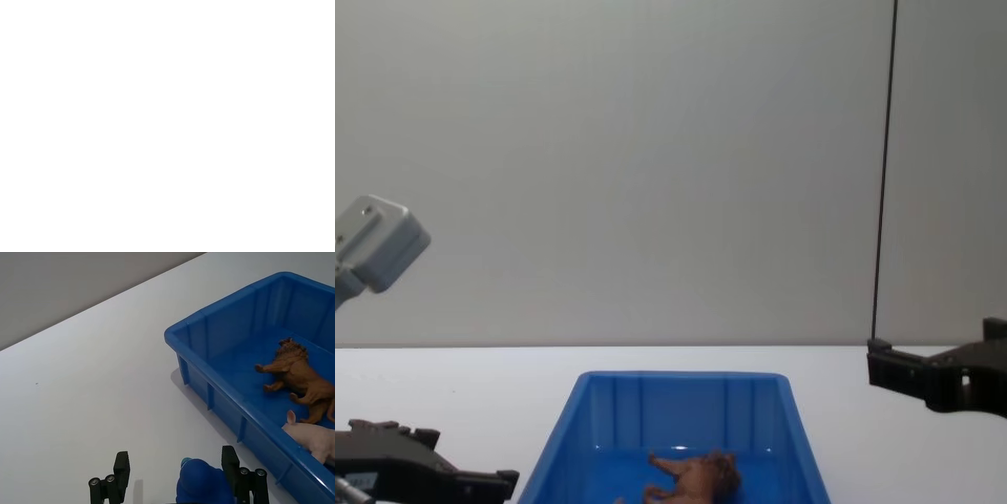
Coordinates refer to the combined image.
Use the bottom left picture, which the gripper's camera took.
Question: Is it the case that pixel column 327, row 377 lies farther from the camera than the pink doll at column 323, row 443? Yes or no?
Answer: yes

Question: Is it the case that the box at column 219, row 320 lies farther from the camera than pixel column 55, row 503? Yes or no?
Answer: yes

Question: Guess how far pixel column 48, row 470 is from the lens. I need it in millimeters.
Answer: roughly 234 mm

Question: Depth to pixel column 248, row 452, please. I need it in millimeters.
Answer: roughly 212 mm

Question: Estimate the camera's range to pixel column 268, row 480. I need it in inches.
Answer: roughly 7.6 in

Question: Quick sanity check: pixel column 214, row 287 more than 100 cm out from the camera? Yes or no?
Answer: no

